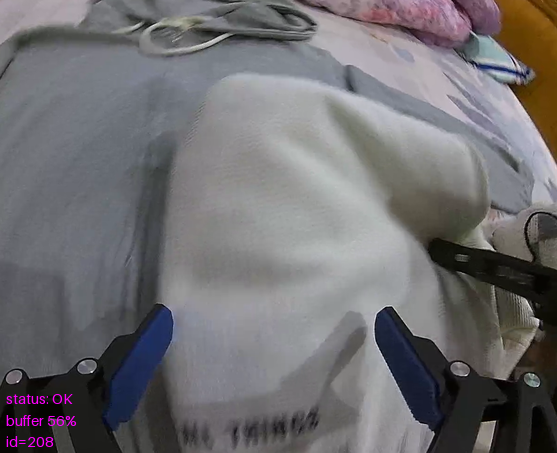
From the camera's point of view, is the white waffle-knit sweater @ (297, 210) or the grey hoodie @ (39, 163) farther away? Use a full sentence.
Depth comparison of the grey hoodie @ (39, 163) and the white waffle-knit sweater @ (297, 210): the farther is the grey hoodie.
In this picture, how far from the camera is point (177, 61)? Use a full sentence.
In this image, the depth of point (177, 61) is roughly 232 mm.
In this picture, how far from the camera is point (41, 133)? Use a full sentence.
The estimated depth of point (41, 133) from the camera is 160 mm.
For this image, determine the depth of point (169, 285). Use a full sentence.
The depth of point (169, 285) is 114 mm.
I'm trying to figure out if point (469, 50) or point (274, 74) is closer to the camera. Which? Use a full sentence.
From the camera's viewpoint, the closer of point (469, 50) and point (274, 74) is point (274, 74).
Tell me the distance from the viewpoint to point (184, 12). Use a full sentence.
From the viewpoint of this photo, point (184, 12) is 264 mm away.
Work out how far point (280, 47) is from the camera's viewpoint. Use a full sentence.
Relative to the camera, point (280, 47) sits at a depth of 296 mm.
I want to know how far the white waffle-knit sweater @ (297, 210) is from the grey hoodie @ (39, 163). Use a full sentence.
In the real scene, the white waffle-knit sweater @ (297, 210) and the grey hoodie @ (39, 163) are separated by 186 mm, point to point.
